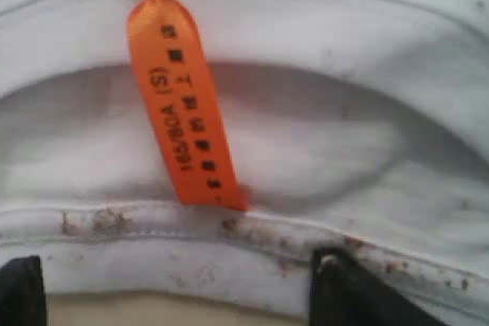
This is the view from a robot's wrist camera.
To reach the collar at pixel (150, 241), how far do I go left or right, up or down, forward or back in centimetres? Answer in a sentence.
Head 0.6 cm to the left, 0.8 cm up and 0.9 cm forward.
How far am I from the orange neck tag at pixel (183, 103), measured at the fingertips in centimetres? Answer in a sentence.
Distance is 4.5 cm.
